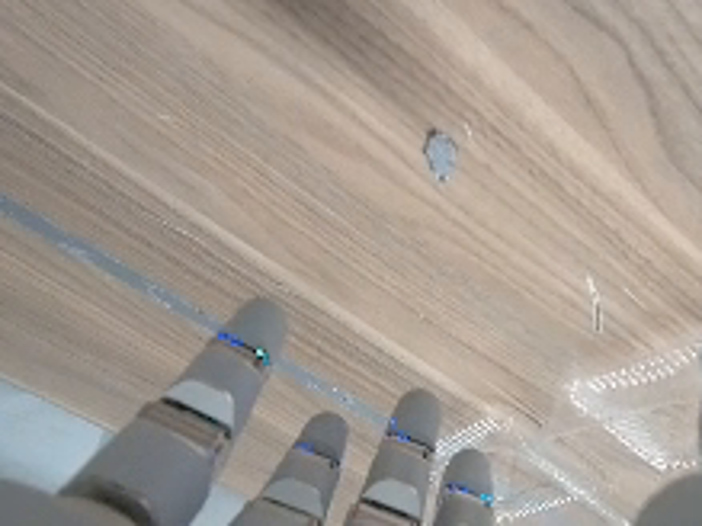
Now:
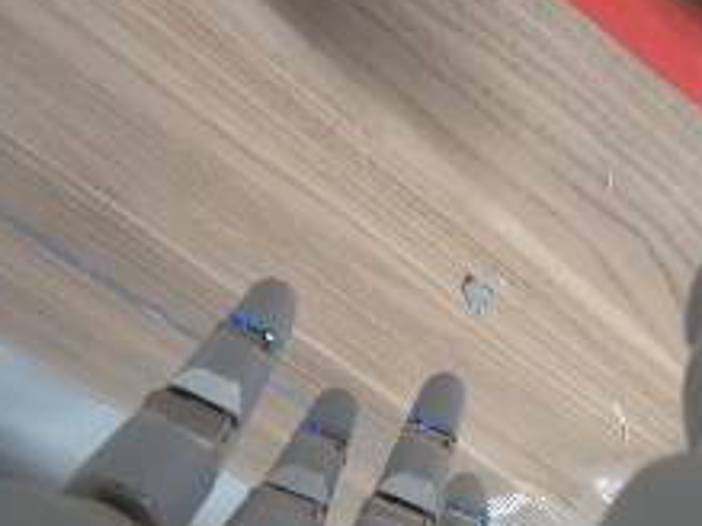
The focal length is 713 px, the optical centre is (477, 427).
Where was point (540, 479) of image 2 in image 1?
[507, 396]
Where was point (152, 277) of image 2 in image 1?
[72, 198]
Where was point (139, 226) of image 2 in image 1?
[55, 126]
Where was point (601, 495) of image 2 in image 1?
[574, 404]
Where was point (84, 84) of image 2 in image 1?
out of view
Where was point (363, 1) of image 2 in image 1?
out of view
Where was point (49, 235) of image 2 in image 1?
out of view
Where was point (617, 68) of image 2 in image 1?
out of view
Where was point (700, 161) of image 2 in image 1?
out of view
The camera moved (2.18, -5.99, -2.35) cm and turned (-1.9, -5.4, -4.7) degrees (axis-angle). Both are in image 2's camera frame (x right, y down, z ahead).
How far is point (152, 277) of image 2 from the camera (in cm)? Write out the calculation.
In image 1: (72, 198)
Lens distortion: small, but non-square pixels can throw off triangulation
Depth by eye ~ 41.7 cm
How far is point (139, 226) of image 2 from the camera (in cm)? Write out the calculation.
In image 1: (55, 126)
Lens distortion: small, but non-square pixels can throw off triangulation
Depth by eye ~ 37.2 cm
